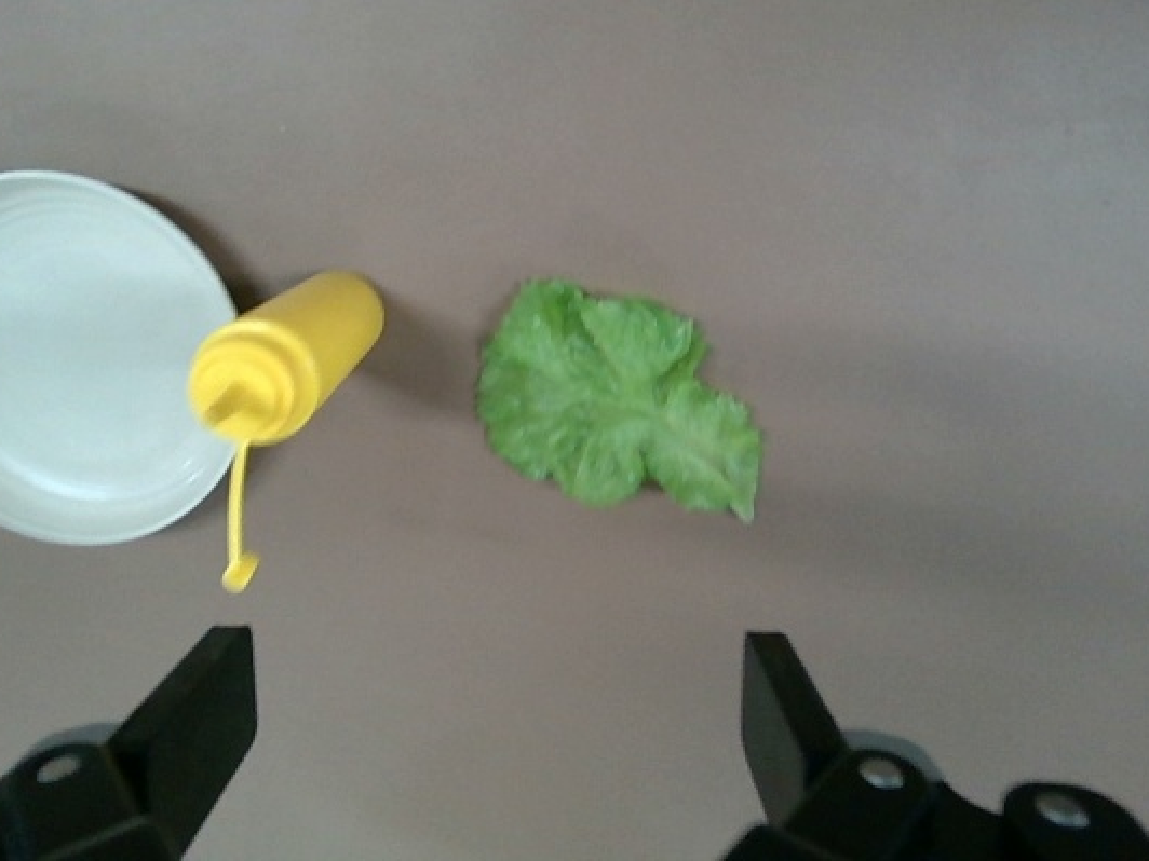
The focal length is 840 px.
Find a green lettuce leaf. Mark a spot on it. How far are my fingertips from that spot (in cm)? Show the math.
Where the fingertips would meet: at (505, 651), depth ≈ 16.4 cm
Green lettuce leaf: at (595, 406), depth ≈ 43.6 cm
Ahead = object depth - fingertip depth = 43.6 - 16.4 = 27.2 cm
Right of the fingertips ≈ 2.9 cm
Down from the fingertips ≈ -2.9 cm
Straight-line distance = √(ahead² + right² + down²) = √(27.2² + 2.9² + (-2.9)²) = 27.5 cm
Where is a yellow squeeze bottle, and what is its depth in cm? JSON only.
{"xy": [264, 370], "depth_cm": 29.3}
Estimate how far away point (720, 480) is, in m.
0.440
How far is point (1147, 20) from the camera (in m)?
0.394
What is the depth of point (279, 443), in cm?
46.0
